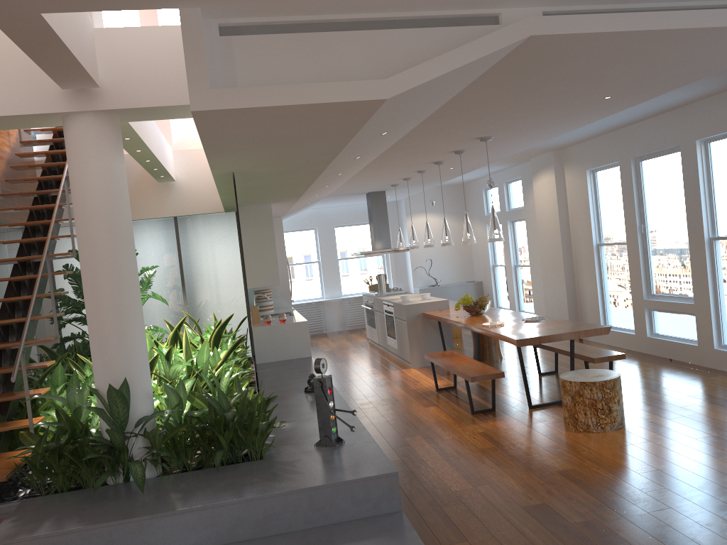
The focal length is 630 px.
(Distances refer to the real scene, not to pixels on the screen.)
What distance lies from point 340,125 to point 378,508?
81.8 inches

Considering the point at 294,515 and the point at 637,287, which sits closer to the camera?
the point at 294,515

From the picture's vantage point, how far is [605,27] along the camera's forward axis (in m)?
3.08

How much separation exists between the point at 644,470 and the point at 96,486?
3.32 meters

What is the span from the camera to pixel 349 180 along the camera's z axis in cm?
830

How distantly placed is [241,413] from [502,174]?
322 inches

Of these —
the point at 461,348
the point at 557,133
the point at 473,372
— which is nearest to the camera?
the point at 473,372

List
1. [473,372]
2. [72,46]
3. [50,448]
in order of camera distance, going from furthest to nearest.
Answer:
1. [473,372]
2. [50,448]
3. [72,46]

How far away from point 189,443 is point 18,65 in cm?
243

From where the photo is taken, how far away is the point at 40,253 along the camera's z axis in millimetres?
5662

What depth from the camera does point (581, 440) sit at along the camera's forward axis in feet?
15.5

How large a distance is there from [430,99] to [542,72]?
0.69 metres

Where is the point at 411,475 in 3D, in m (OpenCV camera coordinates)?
(0.33, 1.41, 4.38)

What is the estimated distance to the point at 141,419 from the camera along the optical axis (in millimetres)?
3611

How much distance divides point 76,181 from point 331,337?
28.2 ft

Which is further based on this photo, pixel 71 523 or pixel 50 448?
pixel 50 448

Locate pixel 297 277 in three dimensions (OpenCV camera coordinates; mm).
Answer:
(-1352, 108, 12826)

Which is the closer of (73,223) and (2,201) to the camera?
(2,201)

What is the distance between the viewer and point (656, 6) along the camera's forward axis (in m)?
3.28

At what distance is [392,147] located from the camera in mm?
5917

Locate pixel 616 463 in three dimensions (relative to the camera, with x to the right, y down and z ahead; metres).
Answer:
(1.69, 1.27, 4.19)

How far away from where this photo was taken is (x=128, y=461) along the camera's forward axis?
375cm

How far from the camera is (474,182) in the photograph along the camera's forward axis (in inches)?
484
